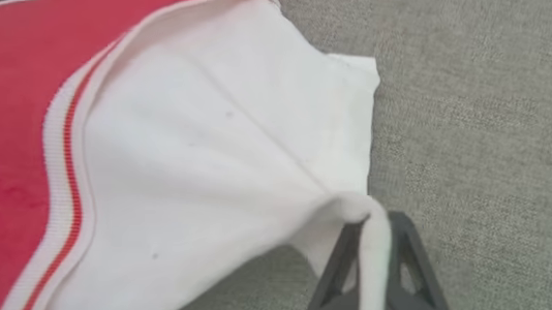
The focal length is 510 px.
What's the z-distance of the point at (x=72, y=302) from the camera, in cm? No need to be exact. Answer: Around 15 cm.
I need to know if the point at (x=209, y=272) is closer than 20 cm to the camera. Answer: Yes.
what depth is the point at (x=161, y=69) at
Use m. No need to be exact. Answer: Around 0.16 m.
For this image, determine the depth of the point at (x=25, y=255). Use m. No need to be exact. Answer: Around 0.16 m.
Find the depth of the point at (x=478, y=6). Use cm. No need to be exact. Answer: Around 20 cm.
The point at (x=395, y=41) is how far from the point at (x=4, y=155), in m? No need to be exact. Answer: Around 0.14 m.
